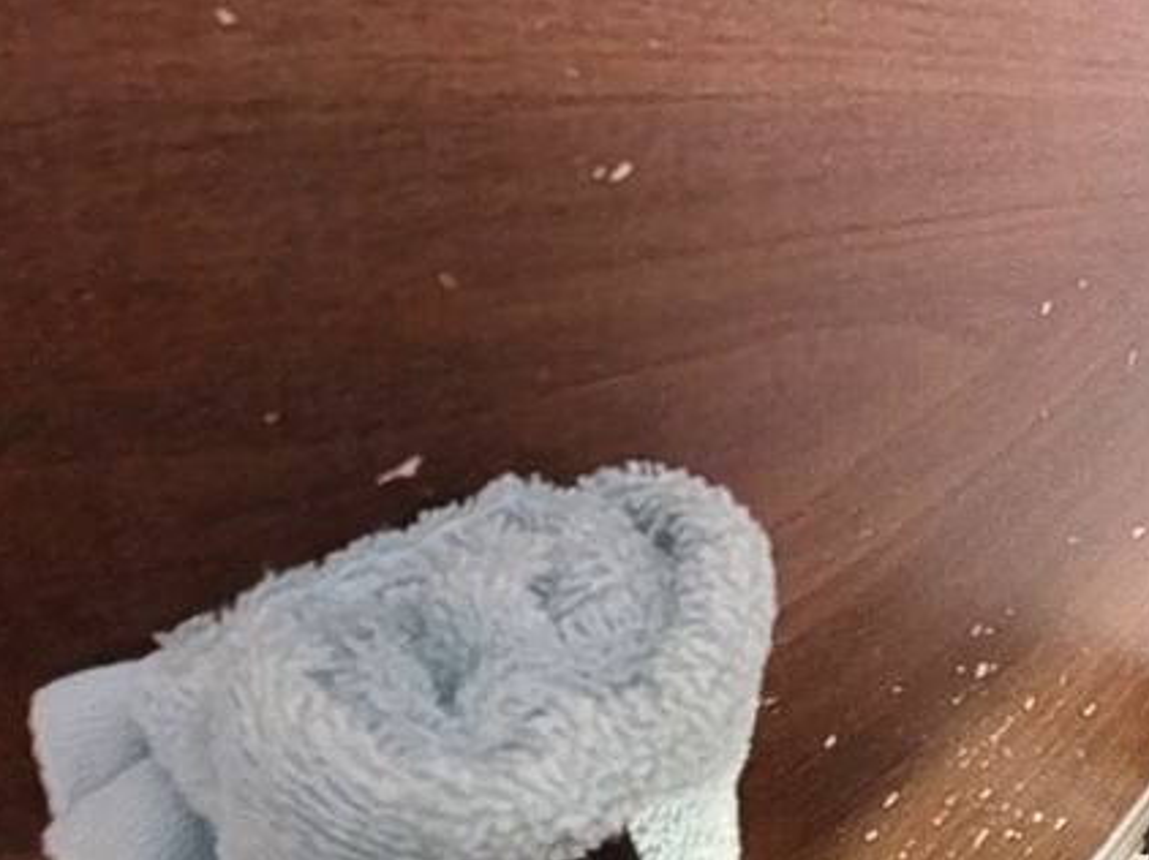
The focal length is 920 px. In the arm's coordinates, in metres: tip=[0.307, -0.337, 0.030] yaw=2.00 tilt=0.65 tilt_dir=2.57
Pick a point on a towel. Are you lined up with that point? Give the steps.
Towel: at (513, 681)
Spot straight below the gripper: (436, 706)
Gap right in the picture ≈ -0.012 m (measured parallel to the ground, though from here the point appears right of the landing spot)
Gap up in the picture ≈ 0.024 m
Picture right, in the arm's axes = (cos(yaw), sin(yaw)) = (cos(2.00), sin(2.00)) = (-0.416, 0.909)
Picture up, in the arm's axes = (-sin(yaw), cos(yaw)) = (-0.909, -0.416)
Move = gap right × picture right + gap up × picture up = -0.012 × (-0.416, 0.909) + 0.024 × (-0.909, -0.416) = (-0.017, -0.021) m
Target = tip + move = (0.307, -0.337) + (-0.017, -0.021) = (0.290, -0.358) m
Length of the move = √((-0.017)² + (-0.021)²) = 0.027 m
Lined up (within 0.02 m)? 0.027 ≥ 0.02, so no
